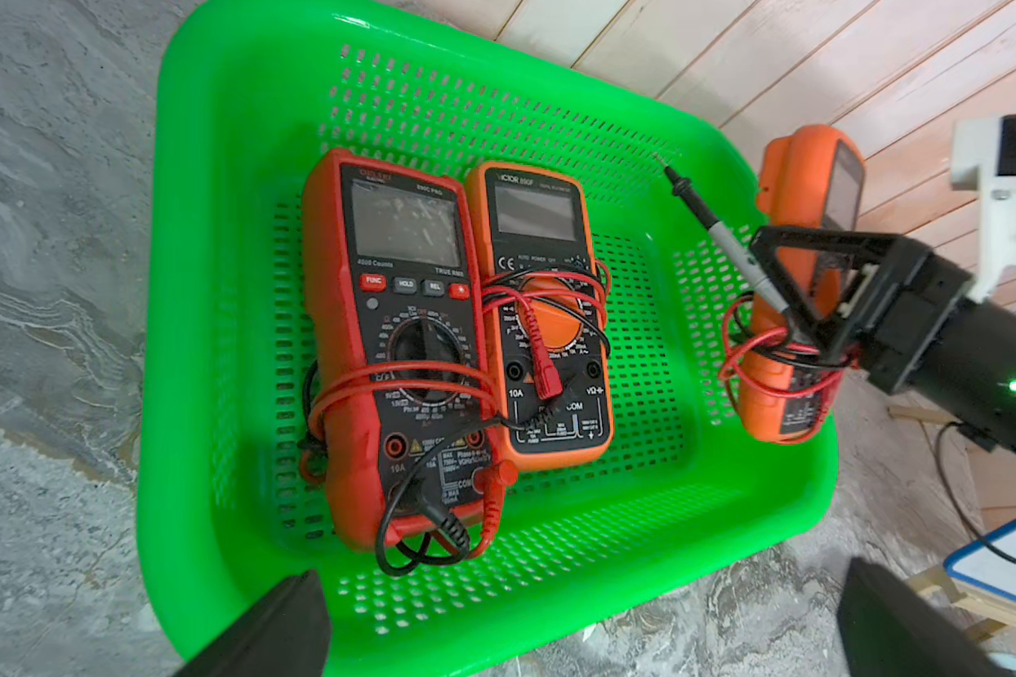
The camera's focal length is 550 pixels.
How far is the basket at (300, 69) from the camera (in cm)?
23.8
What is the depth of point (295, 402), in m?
0.266
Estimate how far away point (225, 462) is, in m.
0.205
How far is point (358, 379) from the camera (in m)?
0.230
